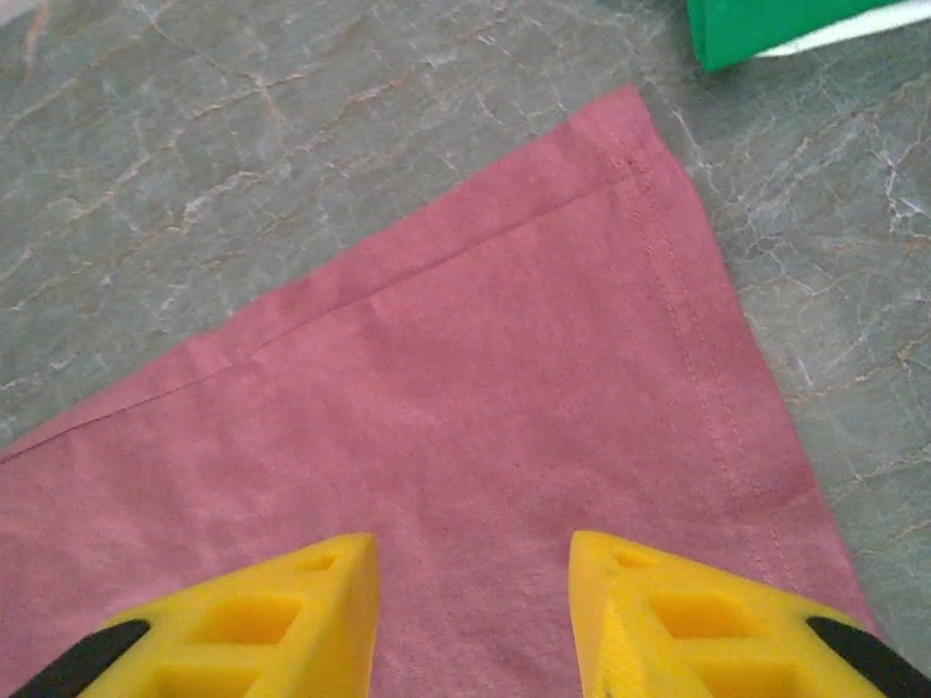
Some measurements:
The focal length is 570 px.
Q: Give me the fingertip distance to the maroon cloth at (528,367). No need to be exact.
A: Approximately 10 cm
